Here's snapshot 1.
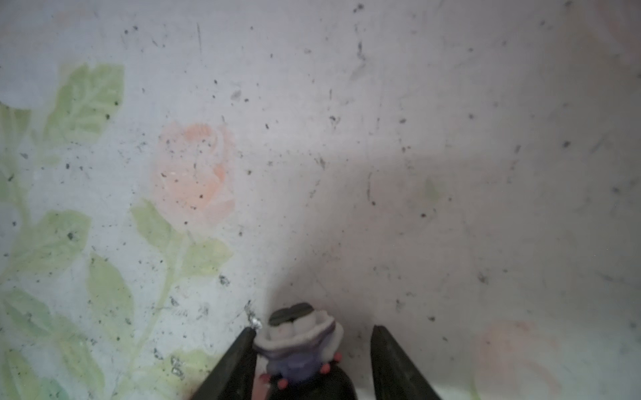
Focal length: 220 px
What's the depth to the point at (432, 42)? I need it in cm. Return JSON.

{"result_cm": 8.4}

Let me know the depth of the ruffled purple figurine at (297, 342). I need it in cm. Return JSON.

{"result_cm": 8.1}

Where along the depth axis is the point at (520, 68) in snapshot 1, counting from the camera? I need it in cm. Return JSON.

{"result_cm": 8.1}

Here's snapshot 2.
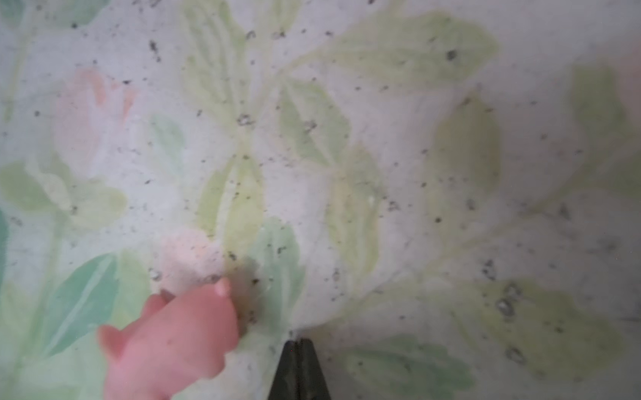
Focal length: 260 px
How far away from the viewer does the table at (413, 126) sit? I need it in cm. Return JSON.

{"result_cm": 9.8}

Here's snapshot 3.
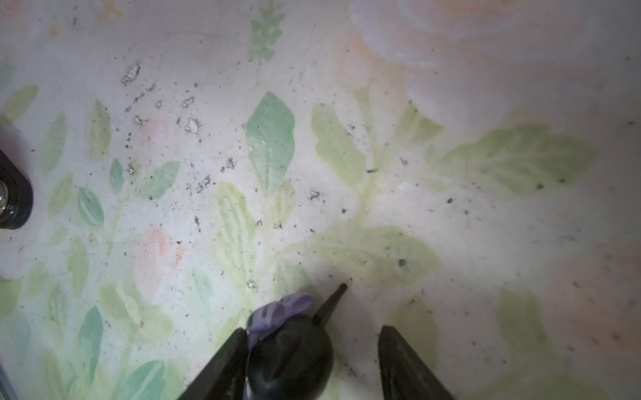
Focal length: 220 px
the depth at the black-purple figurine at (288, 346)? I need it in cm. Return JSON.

{"result_cm": 8.5}

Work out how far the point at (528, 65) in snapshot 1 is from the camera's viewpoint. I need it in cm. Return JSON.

{"result_cm": 8.1}

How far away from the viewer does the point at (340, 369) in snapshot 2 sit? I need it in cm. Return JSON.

{"result_cm": 9.5}

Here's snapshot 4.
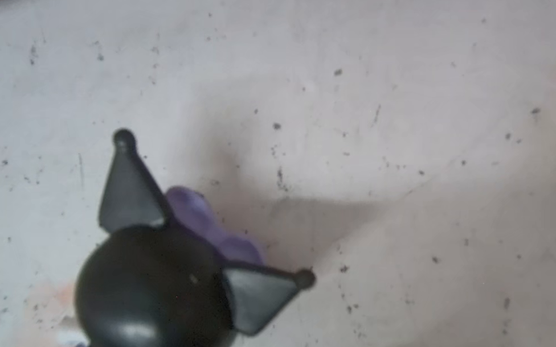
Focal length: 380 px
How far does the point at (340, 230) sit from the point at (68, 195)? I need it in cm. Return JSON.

{"result_cm": 9.2}

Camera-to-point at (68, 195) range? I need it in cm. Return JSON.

{"result_cm": 14.0}

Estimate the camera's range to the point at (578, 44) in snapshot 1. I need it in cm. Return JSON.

{"result_cm": 7.8}

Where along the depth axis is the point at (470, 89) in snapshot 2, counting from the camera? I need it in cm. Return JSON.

{"result_cm": 9.8}

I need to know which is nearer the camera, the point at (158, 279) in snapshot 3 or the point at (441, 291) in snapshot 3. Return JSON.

{"result": "point at (441, 291) in snapshot 3"}

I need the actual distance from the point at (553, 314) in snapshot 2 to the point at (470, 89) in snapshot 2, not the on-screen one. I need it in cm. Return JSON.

{"result_cm": 7.9}

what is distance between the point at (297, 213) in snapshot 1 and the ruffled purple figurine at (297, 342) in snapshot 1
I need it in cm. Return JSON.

{"result_cm": 4.7}

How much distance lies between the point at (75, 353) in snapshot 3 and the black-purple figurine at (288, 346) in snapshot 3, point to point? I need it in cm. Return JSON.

{"result_cm": 18.4}

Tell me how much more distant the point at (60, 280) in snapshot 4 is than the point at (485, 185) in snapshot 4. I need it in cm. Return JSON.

{"result_cm": 4.3}

